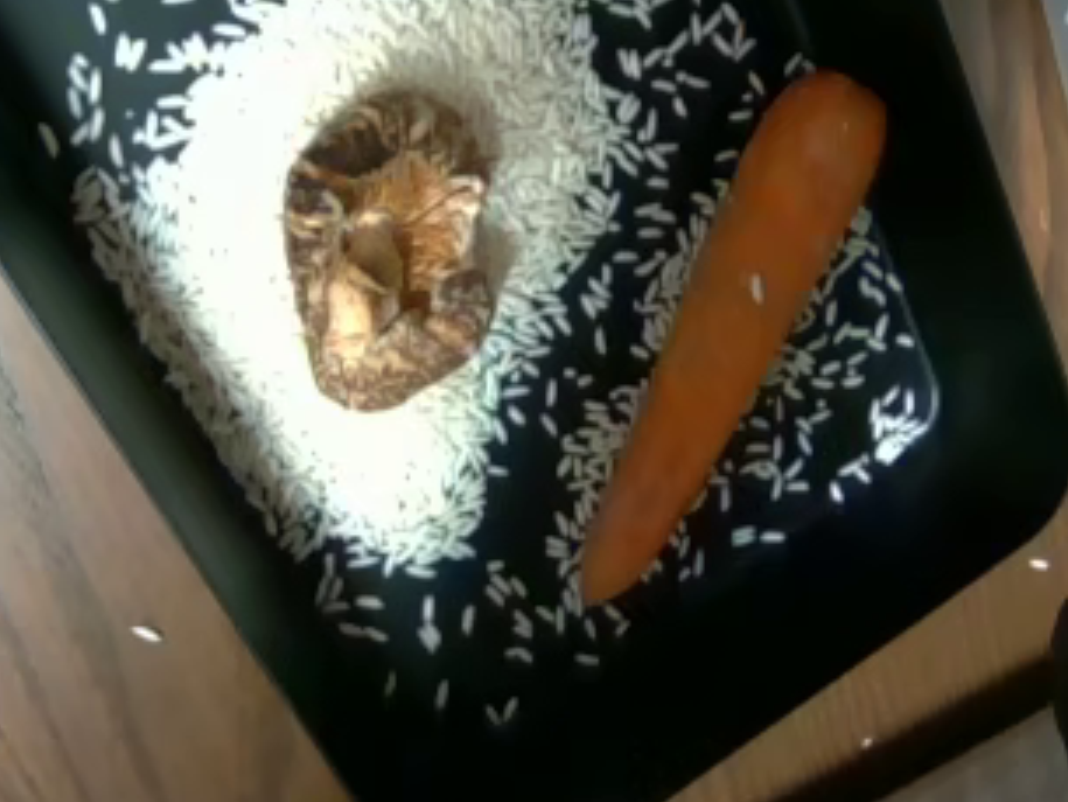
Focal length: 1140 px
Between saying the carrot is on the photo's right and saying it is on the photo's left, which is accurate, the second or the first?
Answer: The first
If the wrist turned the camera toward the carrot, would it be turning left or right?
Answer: Right
